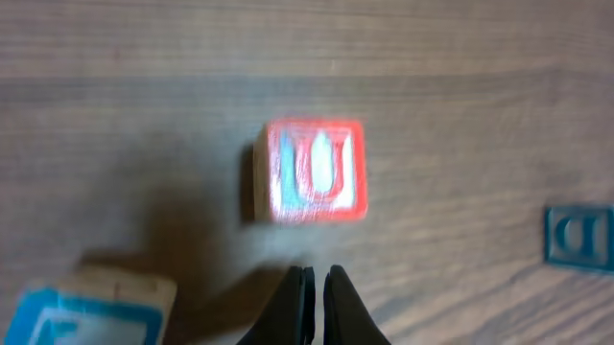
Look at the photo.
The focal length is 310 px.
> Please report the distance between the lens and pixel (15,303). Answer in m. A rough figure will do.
About 0.09m.
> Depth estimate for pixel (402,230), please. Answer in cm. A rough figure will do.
About 13cm.
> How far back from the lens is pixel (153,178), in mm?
About 103mm.
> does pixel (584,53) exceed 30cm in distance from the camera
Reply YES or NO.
NO.
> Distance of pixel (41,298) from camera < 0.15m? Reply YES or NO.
YES.
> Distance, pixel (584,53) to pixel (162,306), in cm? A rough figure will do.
About 24cm.
